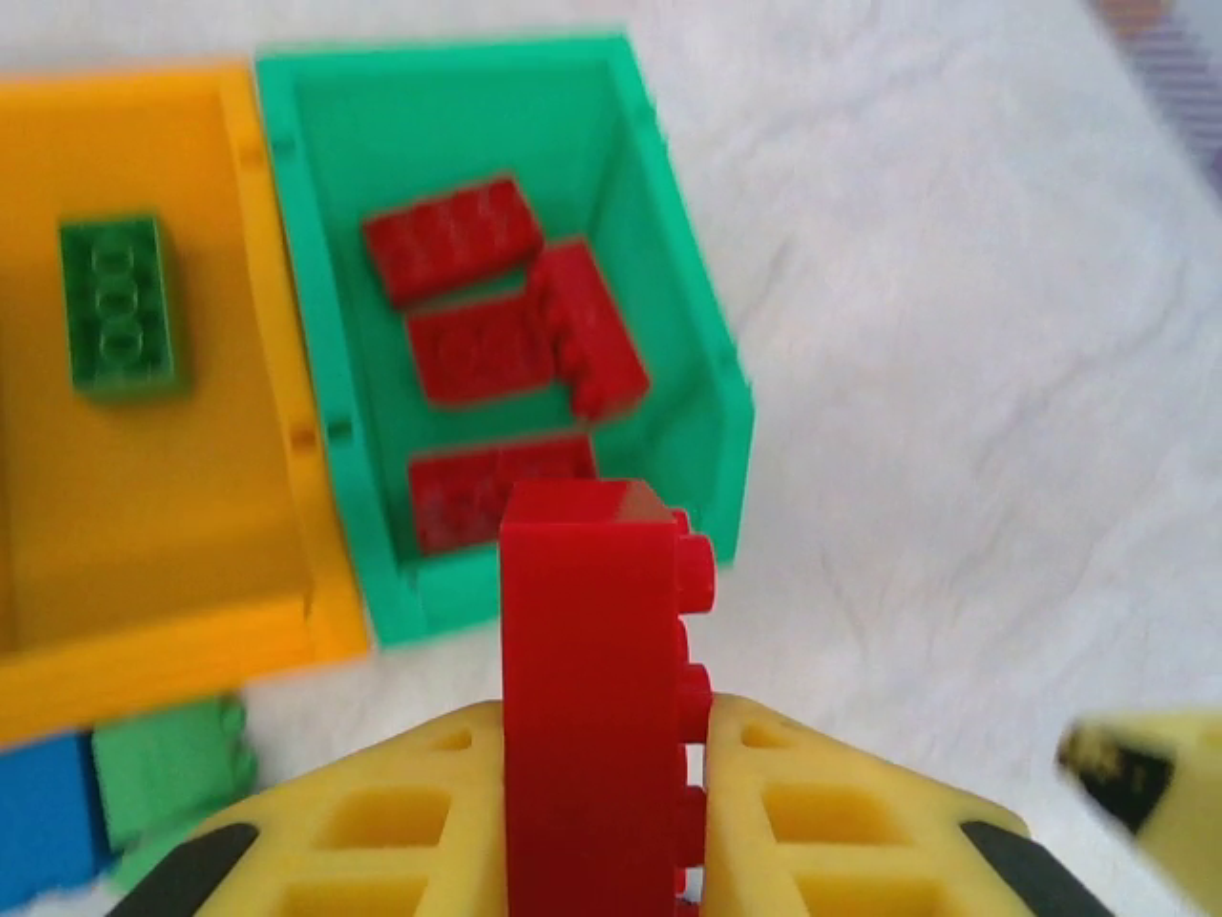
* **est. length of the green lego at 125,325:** 64 mm
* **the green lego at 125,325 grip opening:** 33 mm
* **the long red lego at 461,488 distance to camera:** 253 mm
